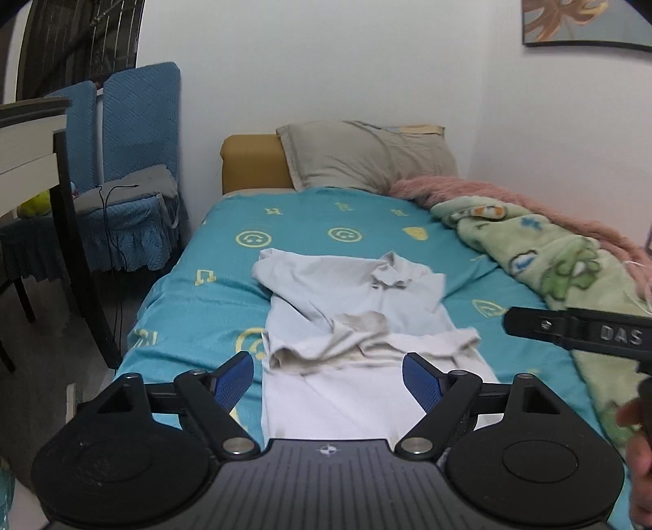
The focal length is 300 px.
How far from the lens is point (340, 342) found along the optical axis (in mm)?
300

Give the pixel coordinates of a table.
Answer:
(29, 139)

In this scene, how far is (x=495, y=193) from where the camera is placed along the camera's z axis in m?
0.757

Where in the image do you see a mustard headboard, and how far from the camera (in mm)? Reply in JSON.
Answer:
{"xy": [253, 163], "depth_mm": 992}

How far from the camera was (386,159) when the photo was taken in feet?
3.259

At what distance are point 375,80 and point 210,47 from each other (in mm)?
684

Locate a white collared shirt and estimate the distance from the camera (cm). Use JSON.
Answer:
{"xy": [359, 322], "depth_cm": 31.9}

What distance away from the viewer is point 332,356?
11.48 inches

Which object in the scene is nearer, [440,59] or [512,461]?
[512,461]

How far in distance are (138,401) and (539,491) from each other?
10.1 centimetres

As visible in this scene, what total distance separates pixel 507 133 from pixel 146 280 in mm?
1602

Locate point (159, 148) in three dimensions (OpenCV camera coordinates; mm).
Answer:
(-680, -548, 985)

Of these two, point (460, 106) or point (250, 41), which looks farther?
point (460, 106)

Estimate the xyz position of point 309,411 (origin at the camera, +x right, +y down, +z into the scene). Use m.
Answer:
(-0.018, 0.113, 0.255)

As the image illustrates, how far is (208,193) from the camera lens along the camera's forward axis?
116.1 cm

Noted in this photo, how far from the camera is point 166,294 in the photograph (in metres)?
0.430

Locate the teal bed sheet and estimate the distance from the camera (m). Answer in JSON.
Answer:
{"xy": [212, 285], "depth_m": 0.446}

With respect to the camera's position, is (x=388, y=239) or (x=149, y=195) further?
(x=149, y=195)

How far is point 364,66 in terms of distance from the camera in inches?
38.84

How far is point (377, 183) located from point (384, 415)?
0.884 metres

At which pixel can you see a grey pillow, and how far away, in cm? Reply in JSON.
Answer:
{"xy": [367, 155], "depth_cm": 97.6}

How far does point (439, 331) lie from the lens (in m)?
0.361

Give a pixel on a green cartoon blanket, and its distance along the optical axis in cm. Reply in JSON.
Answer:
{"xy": [571, 277], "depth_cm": 45.7}
